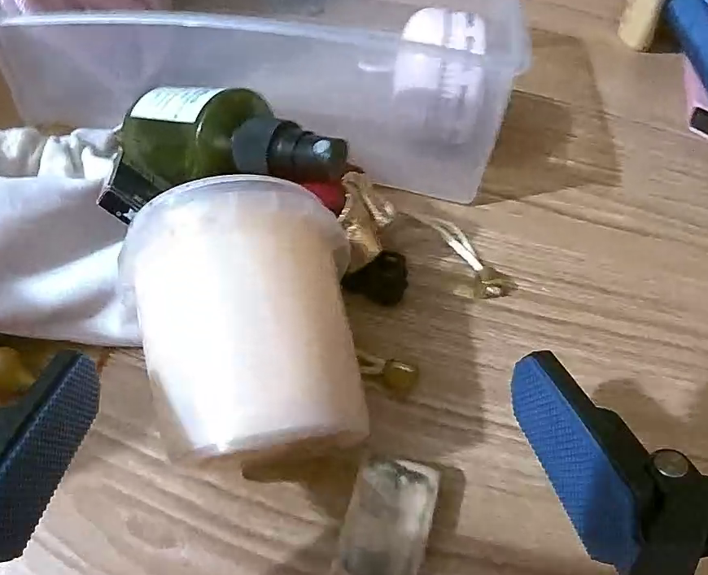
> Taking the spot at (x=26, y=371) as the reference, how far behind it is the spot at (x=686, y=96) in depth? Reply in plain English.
Something like 129 mm.
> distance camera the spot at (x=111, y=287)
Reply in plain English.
Approximately 157 mm.
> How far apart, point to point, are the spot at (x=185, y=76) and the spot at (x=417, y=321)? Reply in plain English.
Looks like 138 mm.
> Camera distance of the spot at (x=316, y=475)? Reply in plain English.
146 mm or so.
